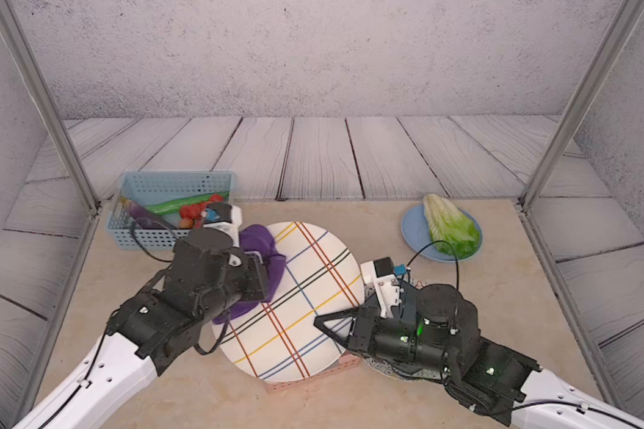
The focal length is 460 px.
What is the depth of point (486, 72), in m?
1.00
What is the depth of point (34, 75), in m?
0.97
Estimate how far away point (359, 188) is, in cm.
124.1
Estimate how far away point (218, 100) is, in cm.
105.3
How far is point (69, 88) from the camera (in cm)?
102.2
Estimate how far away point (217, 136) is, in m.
1.13
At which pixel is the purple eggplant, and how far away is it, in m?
(144, 218), 1.173 m
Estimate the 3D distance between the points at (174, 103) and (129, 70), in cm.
11.6
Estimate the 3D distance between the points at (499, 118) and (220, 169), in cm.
69.2
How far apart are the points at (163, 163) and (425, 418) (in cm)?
84.1
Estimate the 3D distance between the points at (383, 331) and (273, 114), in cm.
63.0
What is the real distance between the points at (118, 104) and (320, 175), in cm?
52.0
